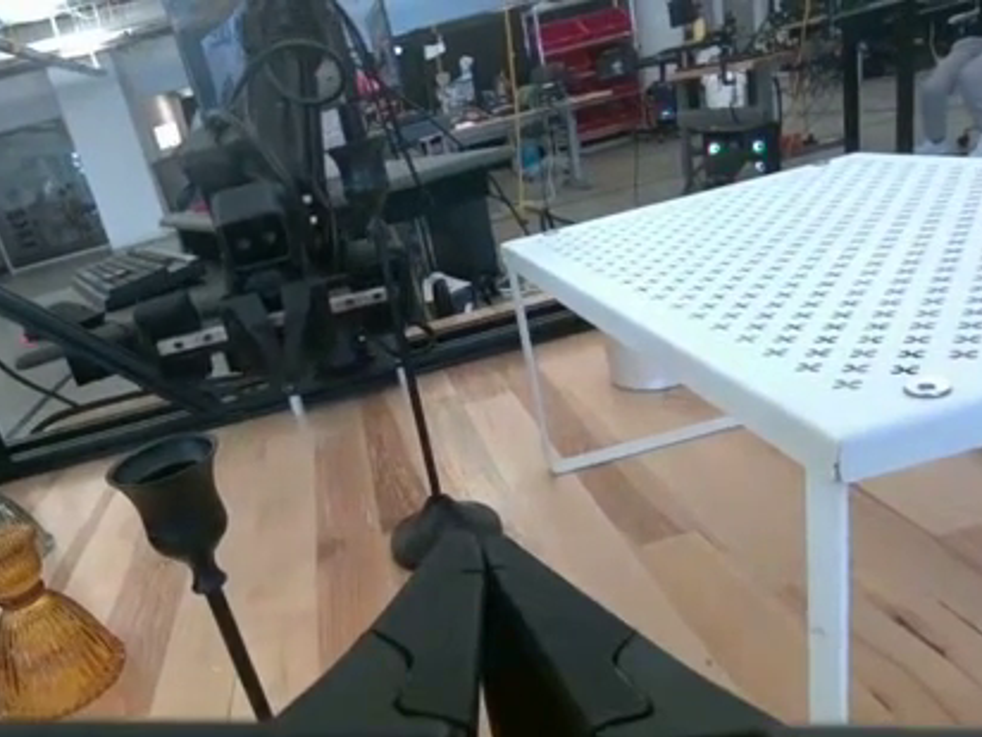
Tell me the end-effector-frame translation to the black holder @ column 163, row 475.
Left: 7.9 cm; down: 3.0 cm; forward: 10.1 cm

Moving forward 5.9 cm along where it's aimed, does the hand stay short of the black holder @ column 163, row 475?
Yes

